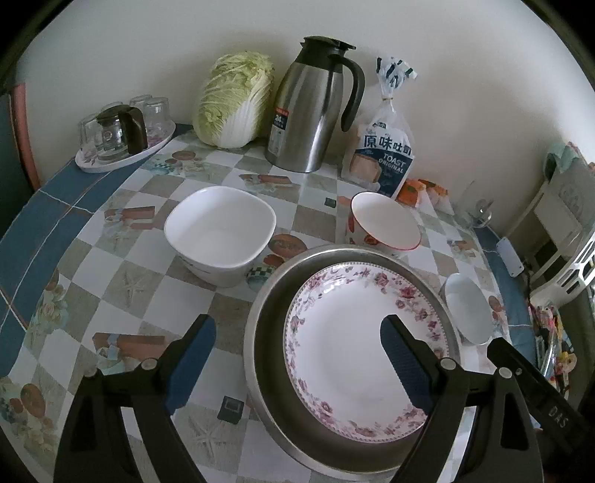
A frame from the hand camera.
**Give me the range from the camera to pixel (x=279, y=135). In mm, please.**
388mm

**How far does the camera sit from pixel (x=421, y=160) in mm?**
484mm

**Which is nearest the camera out of pixel (x=391, y=142) and pixel (x=254, y=254)?**
Pixel (x=254, y=254)

**Estimate the distance between the camera and pixel (x=124, y=335). In mm, please.**
179mm

**How far are pixel (x=279, y=135) and pixel (x=469, y=288) from each other in mm?**
424mm

**i need the depth for pixel (x=469, y=288)
In mm, please.**
279mm

**Along the viewing direction, how far away is pixel (x=478, y=310) in mm?**
263mm

